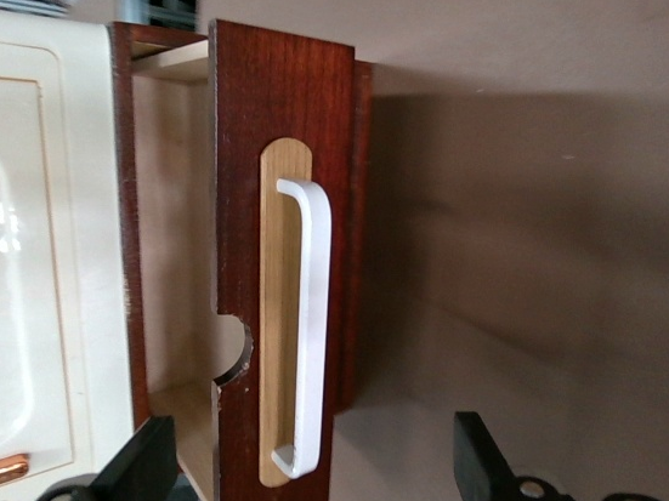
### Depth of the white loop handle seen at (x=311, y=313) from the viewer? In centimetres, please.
The camera is 23.6 centimetres from the white loop handle seen at (x=311, y=313).

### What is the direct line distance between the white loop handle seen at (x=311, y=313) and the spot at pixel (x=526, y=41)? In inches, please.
roughly 8.1 inches

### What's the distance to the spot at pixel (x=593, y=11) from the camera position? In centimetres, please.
That's 24.3 centimetres.

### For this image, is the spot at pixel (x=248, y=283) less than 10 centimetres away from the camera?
No.

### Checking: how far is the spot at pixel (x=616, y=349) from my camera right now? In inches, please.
Somewhere near 10.0 inches.

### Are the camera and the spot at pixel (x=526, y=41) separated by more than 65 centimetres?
No.

